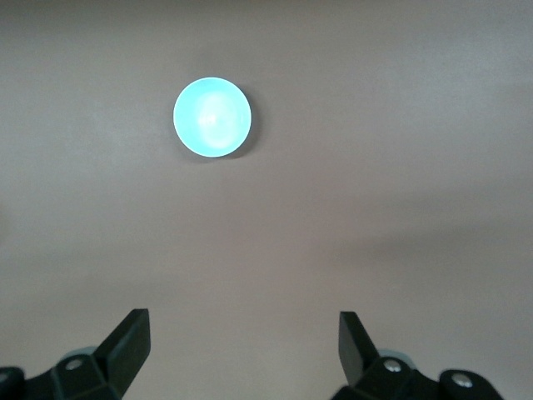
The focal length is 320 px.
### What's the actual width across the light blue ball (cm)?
Edge to edge, the light blue ball spans 12.2 cm.

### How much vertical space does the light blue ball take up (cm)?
As it sits, the light blue ball is 3.3 cm tall.

